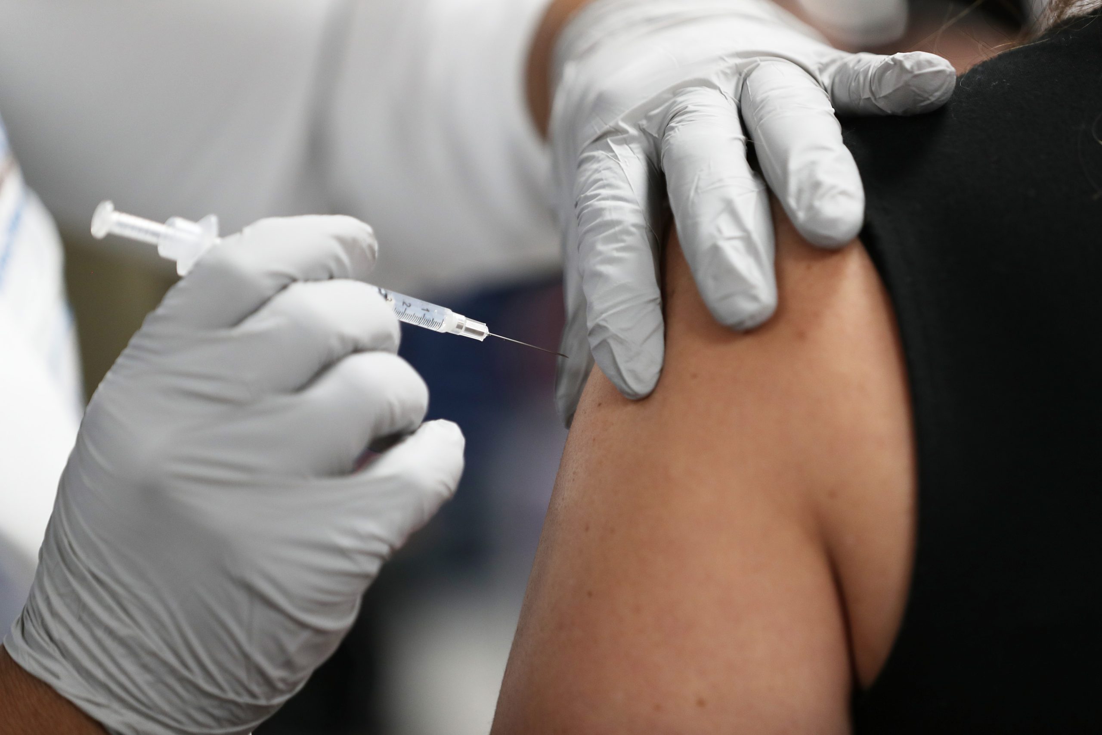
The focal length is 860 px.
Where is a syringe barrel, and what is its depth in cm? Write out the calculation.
Position in the image: (433, 316)
Edges: (376, 286), (488, 335)
Size in the image = sqrt((488 - 376)^2 + (335 - 286)^2) = 122 px
Actual size: about 3.5 cm
Distance from the camera = focal length * actual size / size in the image = 860 * 3.5 / 122 = 24.7 cm
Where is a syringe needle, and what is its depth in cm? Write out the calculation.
Position in the image: (527, 344)
Edges: (489, 333), (568, 358)
Size in the image = sqrt((568 - 489)^2 + (358 - 333)^2) = 83 px
Actual size: about 2.5 cm
Distance from the camera = focal length * actual size / size in the image = 860 * 2.5 / 83 = 25.9 cm
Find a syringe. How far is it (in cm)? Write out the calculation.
Position in the image: (204, 238)
Edges: (95, 215), (561, 354)
Size in the image = sqrt((561 - 95)^2 + (354 - 215)^2) = 486 px
Actual size: about 13.3 cm
Distance from the camera = focal length * actual size / size in the image = 860 * 13.3 / 486 = 23.5 cm
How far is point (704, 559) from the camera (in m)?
0.185
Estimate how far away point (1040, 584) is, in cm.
17.1
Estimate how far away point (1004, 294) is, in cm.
17.7
